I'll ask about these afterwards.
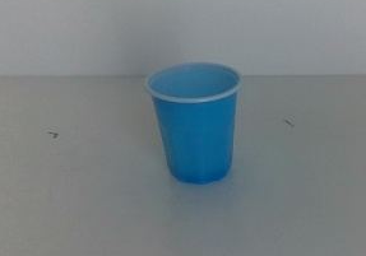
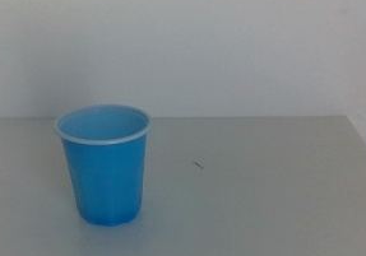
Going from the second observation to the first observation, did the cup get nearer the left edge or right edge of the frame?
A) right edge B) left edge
A
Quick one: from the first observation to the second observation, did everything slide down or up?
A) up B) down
B
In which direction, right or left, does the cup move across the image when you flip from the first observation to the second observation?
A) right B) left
B
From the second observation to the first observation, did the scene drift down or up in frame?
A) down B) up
B
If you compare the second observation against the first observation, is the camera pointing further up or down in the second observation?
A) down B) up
B
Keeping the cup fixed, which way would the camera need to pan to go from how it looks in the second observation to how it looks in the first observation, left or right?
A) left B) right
A
